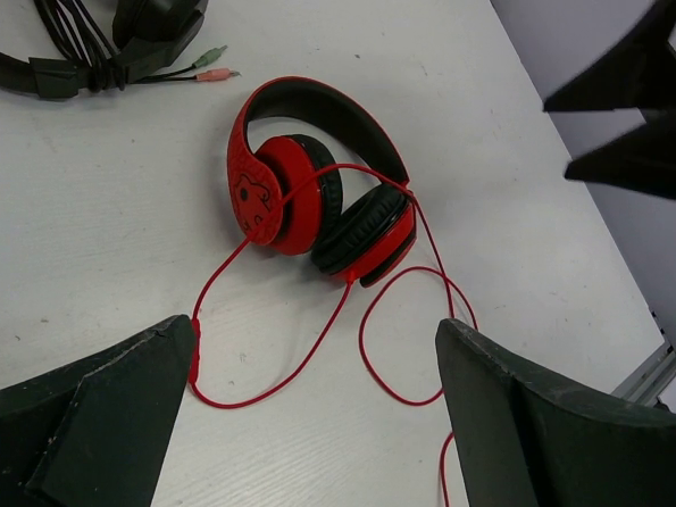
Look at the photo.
Suppose the black headset near [99, 52] is to be moved into the headphones near [315, 186]'s column of the photo. Is the needed shift toward the left?
Answer:
No.
Suppose the robot is aiming for the black headset near [99, 52] but is positioned above the headphones near [315, 186] by mistake. To fix this, should it move left or right?
Answer:
Left.
Cutting away the image from the bottom up, is the black headset near [99, 52] gone before the headphones near [315, 186]?
Answer:
No.
